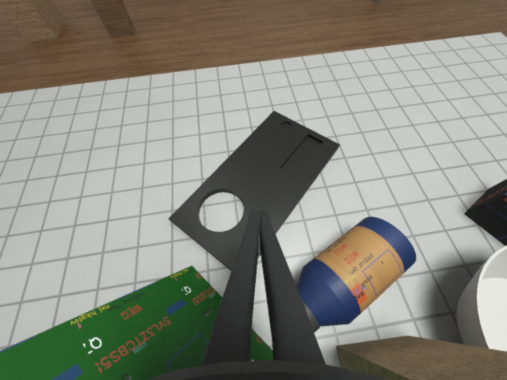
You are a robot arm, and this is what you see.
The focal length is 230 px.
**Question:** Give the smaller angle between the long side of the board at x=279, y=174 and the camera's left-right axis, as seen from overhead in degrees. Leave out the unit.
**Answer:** 53

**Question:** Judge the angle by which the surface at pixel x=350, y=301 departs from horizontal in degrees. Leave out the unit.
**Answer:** 28

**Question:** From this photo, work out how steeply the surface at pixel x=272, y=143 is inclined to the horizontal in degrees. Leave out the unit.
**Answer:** 0

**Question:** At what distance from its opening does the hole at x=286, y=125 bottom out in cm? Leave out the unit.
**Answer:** 0.3

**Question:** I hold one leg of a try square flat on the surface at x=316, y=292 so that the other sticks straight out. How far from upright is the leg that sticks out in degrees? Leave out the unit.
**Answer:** 35

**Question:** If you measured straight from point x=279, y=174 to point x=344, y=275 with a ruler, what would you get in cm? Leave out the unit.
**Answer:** 12.5

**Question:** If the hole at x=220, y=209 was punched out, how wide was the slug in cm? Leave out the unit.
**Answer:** 4.8

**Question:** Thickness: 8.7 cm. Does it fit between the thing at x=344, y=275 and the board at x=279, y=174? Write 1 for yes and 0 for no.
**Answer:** 0

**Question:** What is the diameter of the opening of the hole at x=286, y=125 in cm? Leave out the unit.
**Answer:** 1.3

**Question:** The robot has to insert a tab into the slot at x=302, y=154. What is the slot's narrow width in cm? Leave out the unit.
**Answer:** 2.1

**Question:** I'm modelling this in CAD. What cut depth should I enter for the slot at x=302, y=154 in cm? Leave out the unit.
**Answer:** 0.5

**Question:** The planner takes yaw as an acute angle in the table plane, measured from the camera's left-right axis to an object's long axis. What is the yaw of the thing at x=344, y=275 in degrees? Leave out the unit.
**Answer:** 35

